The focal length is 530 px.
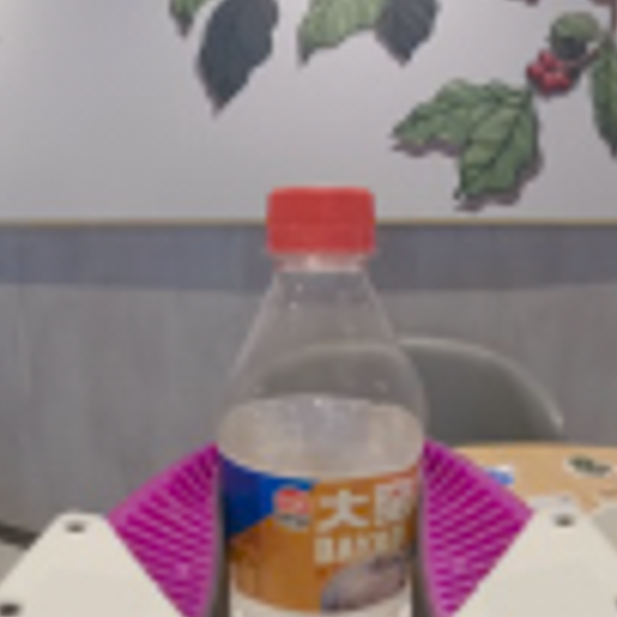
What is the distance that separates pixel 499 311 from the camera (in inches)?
50.85

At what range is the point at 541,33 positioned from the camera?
1142 mm

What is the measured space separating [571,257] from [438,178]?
1.414 feet

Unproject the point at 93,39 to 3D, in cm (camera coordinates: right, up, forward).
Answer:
(-56.0, 67.1, 114.9)

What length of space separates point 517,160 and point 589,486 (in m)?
0.971

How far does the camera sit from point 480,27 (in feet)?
3.747

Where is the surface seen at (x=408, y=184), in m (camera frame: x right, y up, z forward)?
(0.236, 0.290, 1.210)

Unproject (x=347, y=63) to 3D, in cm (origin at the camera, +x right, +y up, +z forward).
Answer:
(9.3, 57.9, 116.2)

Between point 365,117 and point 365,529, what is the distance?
46.40 inches

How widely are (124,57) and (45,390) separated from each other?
91.6 cm

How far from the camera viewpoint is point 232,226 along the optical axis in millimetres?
1265

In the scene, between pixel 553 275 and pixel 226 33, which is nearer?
pixel 226 33

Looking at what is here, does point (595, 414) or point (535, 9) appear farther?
point (595, 414)

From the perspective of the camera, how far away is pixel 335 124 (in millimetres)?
1187

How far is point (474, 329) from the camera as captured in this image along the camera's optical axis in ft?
4.259

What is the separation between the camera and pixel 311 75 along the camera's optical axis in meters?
1.168

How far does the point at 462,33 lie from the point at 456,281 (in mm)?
625

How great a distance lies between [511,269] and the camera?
4.185 ft

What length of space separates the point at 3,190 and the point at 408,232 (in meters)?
1.063

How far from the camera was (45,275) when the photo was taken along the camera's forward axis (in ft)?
4.216

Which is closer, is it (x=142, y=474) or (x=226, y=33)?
(x=226, y=33)
